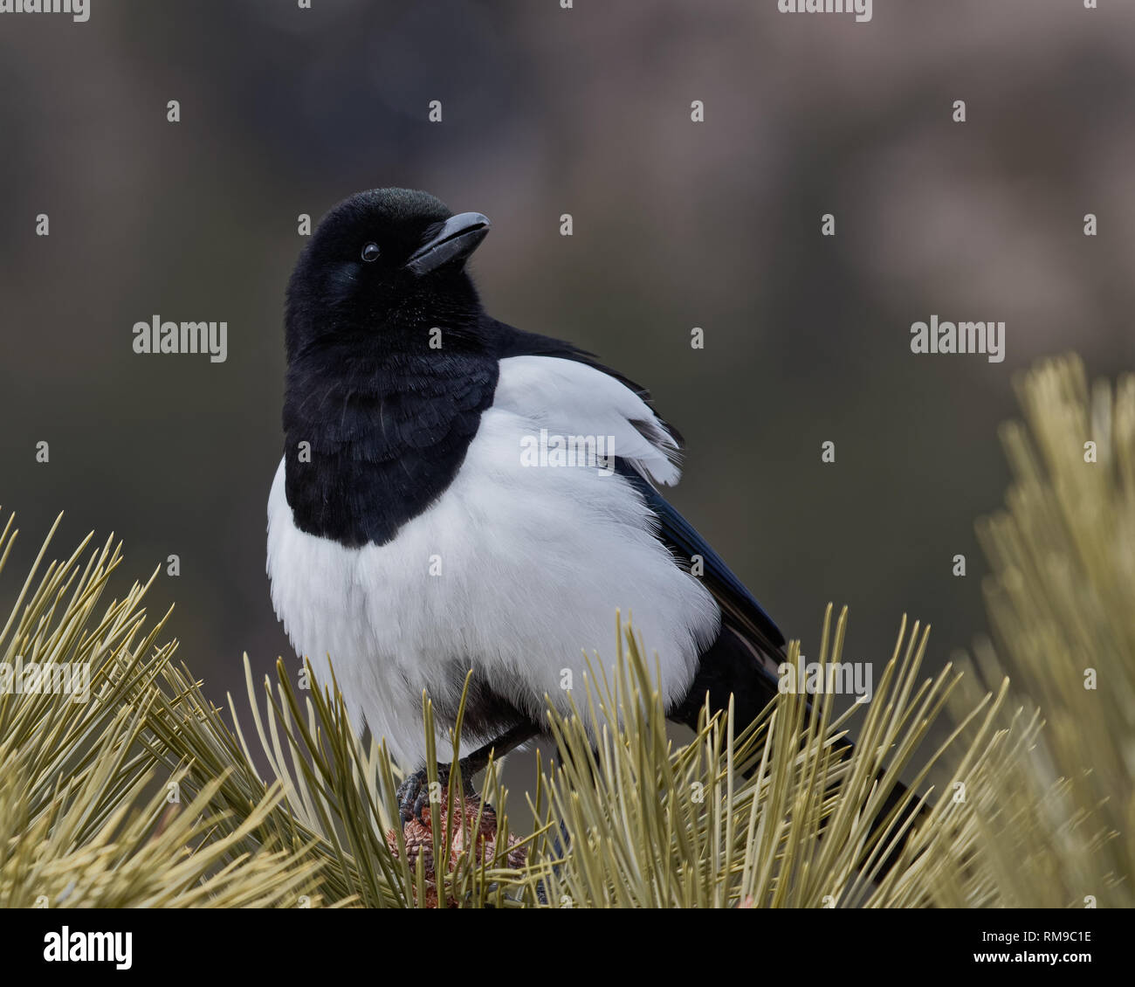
- Distance between the bird at (476, 502) and the surface at (1071, 728) please
Use inches. Reply in plain English.
- It's about 11.7 inches.
- How far does the camera sit from the surface at (674, 664)? Use inches. Reply in plain English.
- Looks like 27.0 inches.
- Where along the depth axis is the bird at (476, 502), counting from the camera? Use inches. Reply in plain English.
- That's 25.2 inches.
